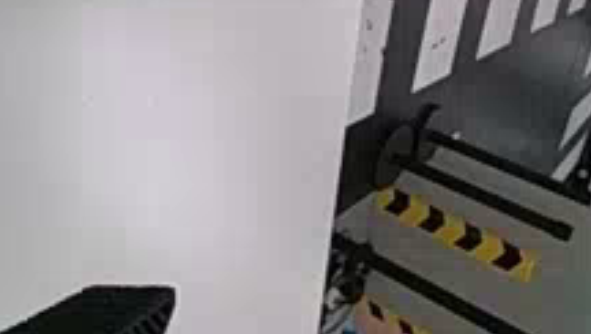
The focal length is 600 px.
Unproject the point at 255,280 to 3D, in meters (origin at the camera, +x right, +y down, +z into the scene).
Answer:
(-0.042, 0.130, 0.717)

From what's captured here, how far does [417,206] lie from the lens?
2730 millimetres

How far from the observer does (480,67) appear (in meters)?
3.329

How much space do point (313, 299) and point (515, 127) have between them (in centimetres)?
412.2

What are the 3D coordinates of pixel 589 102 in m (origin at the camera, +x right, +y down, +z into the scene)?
(3.924, -0.841, 7.381)

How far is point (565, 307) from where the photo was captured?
239.6 centimetres

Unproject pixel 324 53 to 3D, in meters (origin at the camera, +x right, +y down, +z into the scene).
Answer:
(0.032, -0.122, 0.633)

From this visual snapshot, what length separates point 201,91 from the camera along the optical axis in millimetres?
517

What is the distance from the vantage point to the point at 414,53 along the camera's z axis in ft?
8.426

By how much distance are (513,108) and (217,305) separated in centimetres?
404.5

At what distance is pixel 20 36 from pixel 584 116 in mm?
8043

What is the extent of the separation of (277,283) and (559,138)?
6511 millimetres

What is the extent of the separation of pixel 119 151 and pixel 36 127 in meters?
0.072

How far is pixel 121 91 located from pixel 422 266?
2426mm

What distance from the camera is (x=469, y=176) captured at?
10.592 ft

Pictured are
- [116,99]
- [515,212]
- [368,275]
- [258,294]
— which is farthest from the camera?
[368,275]

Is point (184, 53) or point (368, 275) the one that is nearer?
point (184, 53)

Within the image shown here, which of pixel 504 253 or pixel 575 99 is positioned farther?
pixel 575 99

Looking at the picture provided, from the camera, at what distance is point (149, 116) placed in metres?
0.484

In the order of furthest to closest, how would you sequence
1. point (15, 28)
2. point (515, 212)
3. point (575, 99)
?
point (575, 99) > point (515, 212) > point (15, 28)

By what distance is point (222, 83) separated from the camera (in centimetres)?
53.4

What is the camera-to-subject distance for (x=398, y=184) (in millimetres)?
2896

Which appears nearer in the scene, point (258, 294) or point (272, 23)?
point (272, 23)
